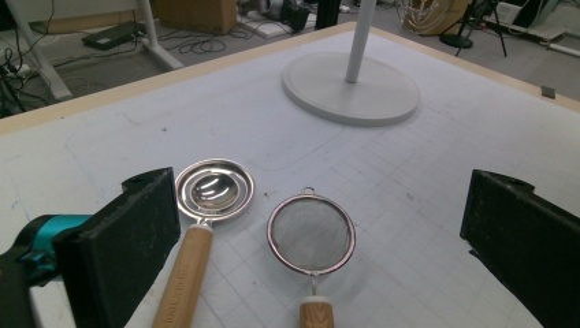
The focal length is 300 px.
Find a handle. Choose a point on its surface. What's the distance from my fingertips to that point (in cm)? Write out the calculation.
Where the fingertips would meet: pixel (317, 180), depth ~ 11.2 cm
Handle: pixel (175, 310), depth ~ 18.6 cm
Ahead = object depth - fingertip depth = 18.6 - 11.2 = 7.4 cm
Right of the fingertips ~ -8.2 cm
Down from the fingertips ~ 8.7 cm
Distance = sqrt(ahead**2 + right**2 + down**2) = sqrt(7.4**2 + (-8.2)**2 + 8.7**2) = 14.1 cm
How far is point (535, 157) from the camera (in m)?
0.37
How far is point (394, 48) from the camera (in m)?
0.60
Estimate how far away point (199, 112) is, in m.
0.38
